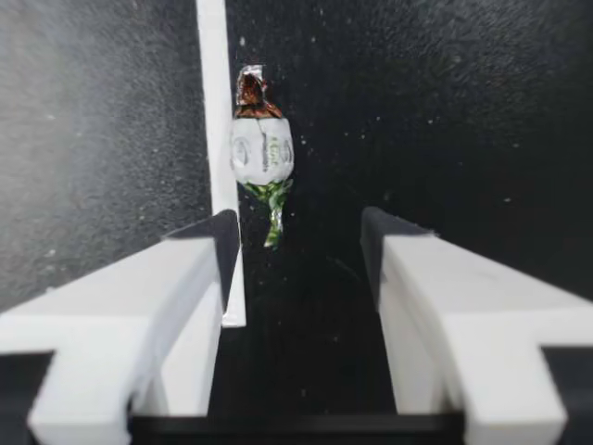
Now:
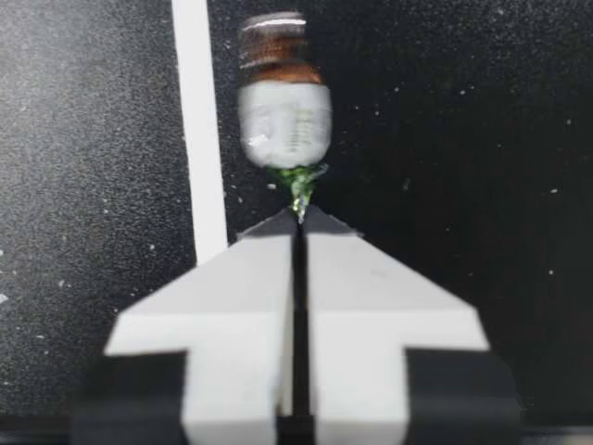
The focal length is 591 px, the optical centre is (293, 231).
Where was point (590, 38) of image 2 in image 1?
[528, 80]
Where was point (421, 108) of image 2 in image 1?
[397, 134]
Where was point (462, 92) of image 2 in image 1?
[429, 122]
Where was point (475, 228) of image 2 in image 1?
[444, 232]
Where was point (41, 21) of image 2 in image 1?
[97, 67]
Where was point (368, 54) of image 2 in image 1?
[354, 92]
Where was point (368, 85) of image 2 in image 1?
[354, 117]
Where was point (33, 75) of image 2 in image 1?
[89, 108]
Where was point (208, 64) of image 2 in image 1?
[227, 100]
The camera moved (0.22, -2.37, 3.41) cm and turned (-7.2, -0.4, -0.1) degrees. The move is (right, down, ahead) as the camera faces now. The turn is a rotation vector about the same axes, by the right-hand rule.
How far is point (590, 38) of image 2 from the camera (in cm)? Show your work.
Match in image 1: (528, 80)
Lens distortion: small
Without the rotation = (528, 80) rotated by (7.2, 0.4, 0.1) degrees = (543, -2)
Parallax in x = 543 − 590 = -47 px
Pixels from centre = 543 − 293 = 250 px
Depth = (focal length × move right − pixels from centre × move ahead) / parallax = (591 × 0.22 − 250 × 3.41) / (-47) = (130.02 − 852.5) / (-47) = -722.48 / (-47) = 15.4 cm
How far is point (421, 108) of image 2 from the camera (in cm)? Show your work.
Match in image 1: (397, 134)
Lens distortion: small
Without the rotation = (397, 134) rotated by (7.2, 0.4, 0.1) degrees = (405, 56)
Parallax in y = 56 − 108 = -52 px
Pixels from centre = 56 − 231 = -175 px
Depth = (focal length × move down − pixels from centre × move ahead) / parallax = (591 × (-2.37) − (-175) × 3.41) / (-52) = (-1400.67 − (-596.75)) / (-52) = -803.92 / (-52) = 15.5 cm
